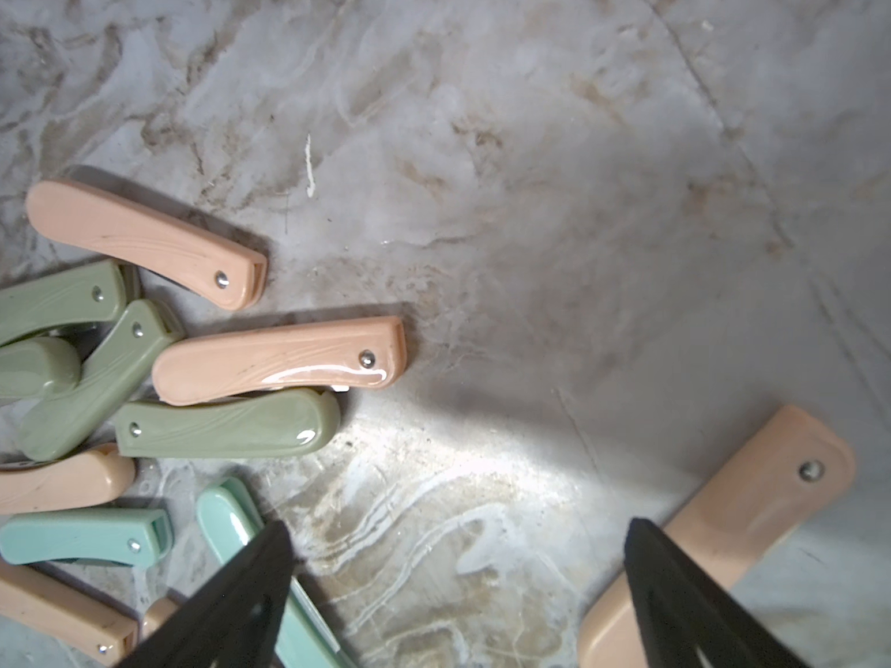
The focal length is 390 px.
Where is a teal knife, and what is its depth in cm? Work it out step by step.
Pixel: (90, 534)
Opposite edges: (84, 562), (85, 508)
Apparent span = √((85 - 84)² + (562 - 508)²) = 54 px
Real span ≈ 2.4 cm
Depth = focal length · real span / apparent span = 390 · 2.4 / 54 = 17.3 cm
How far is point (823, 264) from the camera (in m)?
0.099
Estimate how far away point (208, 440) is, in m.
0.143
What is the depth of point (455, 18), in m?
0.112
